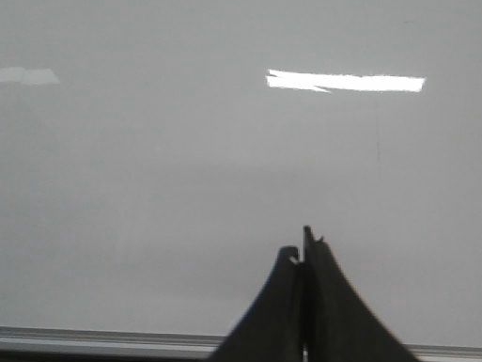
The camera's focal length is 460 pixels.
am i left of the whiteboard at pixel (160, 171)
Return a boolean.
false
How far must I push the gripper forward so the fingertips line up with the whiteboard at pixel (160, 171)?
about 241 millimeters
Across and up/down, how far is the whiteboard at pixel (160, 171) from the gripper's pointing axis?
114 millimeters to the left, then 72 millimeters down
